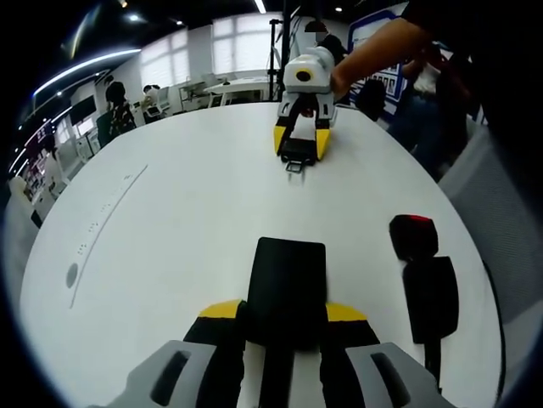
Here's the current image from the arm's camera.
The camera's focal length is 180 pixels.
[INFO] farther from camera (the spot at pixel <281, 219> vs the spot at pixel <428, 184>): spot at pixel <428, 184>
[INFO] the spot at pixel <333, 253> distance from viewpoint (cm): 15.3
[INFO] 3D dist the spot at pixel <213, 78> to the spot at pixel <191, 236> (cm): 268.1
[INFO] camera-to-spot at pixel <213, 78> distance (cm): 179.9
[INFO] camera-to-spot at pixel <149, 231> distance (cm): 16.6
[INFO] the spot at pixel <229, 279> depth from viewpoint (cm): 13.6
